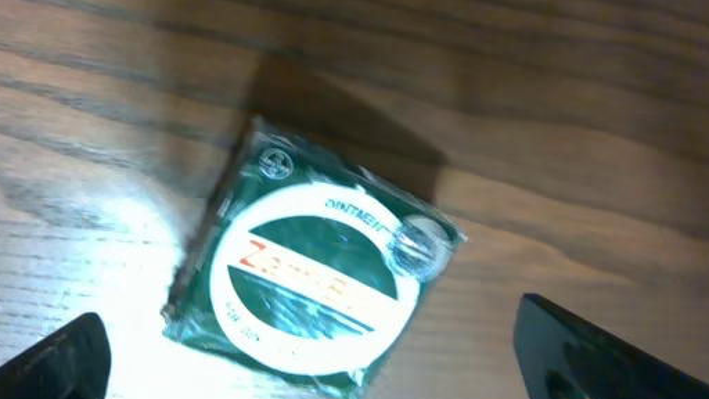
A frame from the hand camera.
Vertically, in the tool's frame, how far is it from the tool tip's line to the blue-green packet located at [323, 250]? Answer in mm. A rough figure will do.
Answer:
Offset is 6mm up.
Distance the end effector must still advance to draw level with the blue-green packet located at [323, 250]? Answer in mm. A rough figure will do.
Answer:
27mm more.
Sideways, where's the blue-green packet located at [323, 250] compared to the fingertips? Answer in mm. A rough figure will do.
Answer:
Estimate: 6mm to the right.
